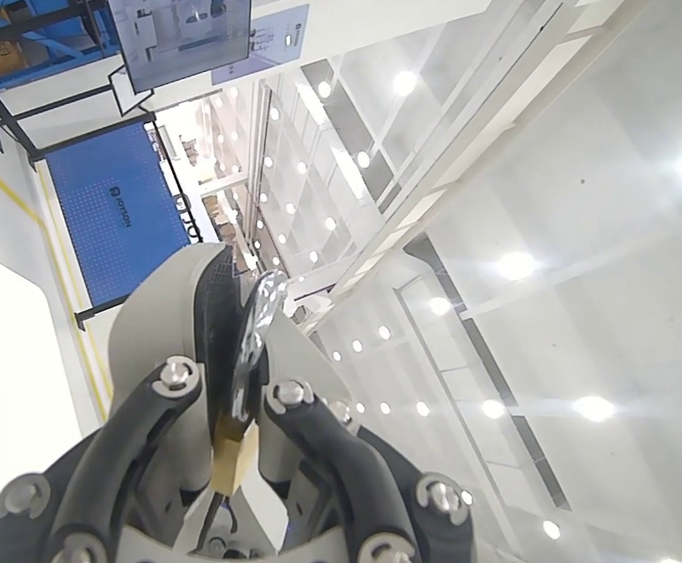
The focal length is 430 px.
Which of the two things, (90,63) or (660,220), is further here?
(660,220)

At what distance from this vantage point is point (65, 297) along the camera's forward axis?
2.942 m

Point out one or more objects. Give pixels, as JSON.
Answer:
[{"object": "brass lock", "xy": [231, 460]}]

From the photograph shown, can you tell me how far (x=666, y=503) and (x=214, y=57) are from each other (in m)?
6.963

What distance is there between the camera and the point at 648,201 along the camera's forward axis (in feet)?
18.016

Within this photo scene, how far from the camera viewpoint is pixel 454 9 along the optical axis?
14.743 ft

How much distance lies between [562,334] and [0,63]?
685.6cm

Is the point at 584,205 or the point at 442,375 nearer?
the point at 584,205

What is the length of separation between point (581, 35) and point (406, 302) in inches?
175.05

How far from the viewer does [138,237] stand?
3383 millimetres

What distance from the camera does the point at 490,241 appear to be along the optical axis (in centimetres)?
686.6

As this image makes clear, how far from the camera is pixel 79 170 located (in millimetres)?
3368

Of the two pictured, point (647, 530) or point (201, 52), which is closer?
point (201, 52)

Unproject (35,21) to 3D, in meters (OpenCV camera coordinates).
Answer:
(-1.650, -1.451, 1.996)

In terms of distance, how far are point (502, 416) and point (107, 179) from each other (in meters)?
6.582

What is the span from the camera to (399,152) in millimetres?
6840

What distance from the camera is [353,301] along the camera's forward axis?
9.006 meters

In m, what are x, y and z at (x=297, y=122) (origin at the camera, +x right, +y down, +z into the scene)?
(-0.729, -2.723, 7.306)
